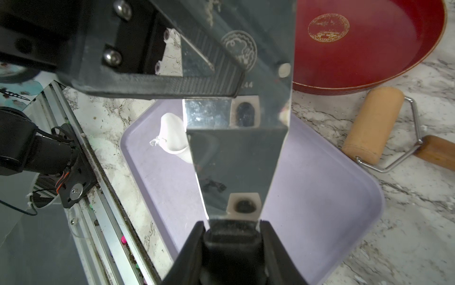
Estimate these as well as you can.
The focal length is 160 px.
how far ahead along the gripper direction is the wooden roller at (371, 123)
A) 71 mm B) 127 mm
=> B
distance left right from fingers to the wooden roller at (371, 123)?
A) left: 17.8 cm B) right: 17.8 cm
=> B
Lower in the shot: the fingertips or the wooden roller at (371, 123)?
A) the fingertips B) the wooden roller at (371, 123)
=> A
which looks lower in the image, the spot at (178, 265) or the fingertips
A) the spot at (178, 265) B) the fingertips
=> A
